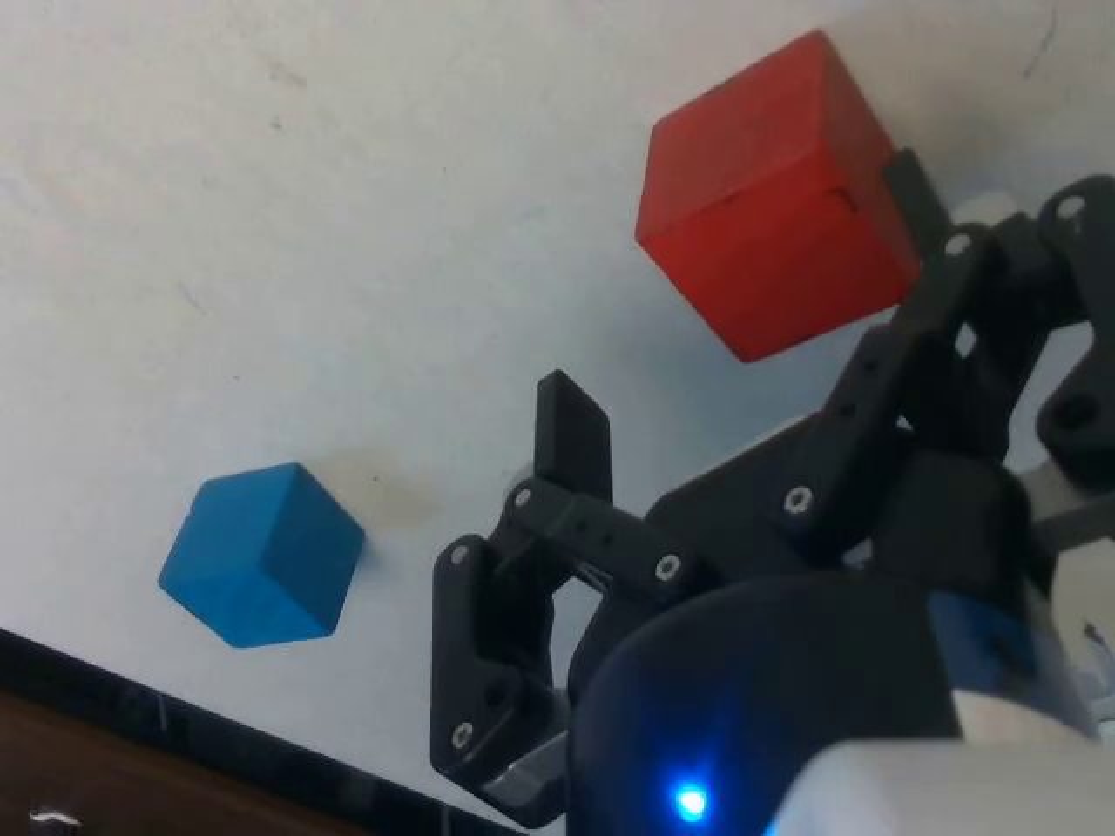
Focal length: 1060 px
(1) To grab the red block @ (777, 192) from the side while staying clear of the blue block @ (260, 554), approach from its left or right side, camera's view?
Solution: Right.
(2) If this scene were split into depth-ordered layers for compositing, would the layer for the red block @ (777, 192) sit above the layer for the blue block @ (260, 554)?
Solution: Yes.
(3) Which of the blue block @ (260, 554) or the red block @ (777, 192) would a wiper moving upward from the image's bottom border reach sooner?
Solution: The blue block.
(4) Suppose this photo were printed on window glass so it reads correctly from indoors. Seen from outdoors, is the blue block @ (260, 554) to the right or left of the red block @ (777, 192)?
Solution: Right.
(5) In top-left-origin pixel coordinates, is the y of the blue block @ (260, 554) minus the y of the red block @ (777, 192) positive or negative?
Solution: Positive.
